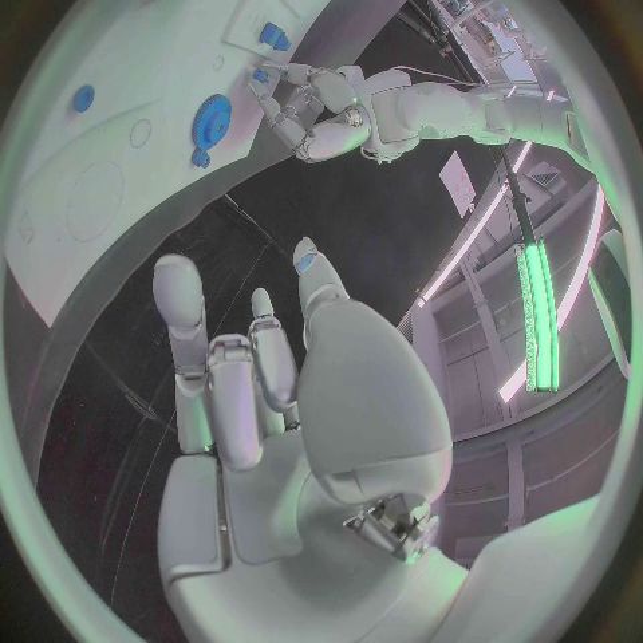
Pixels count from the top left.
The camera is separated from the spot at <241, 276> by 0.78 meters.
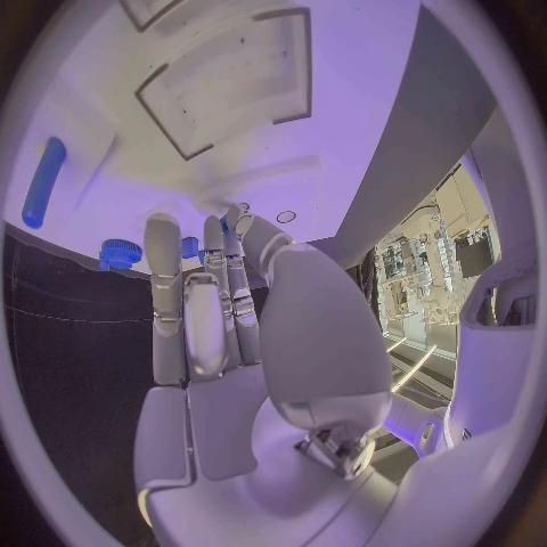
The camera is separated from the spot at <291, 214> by 0.16 meters.
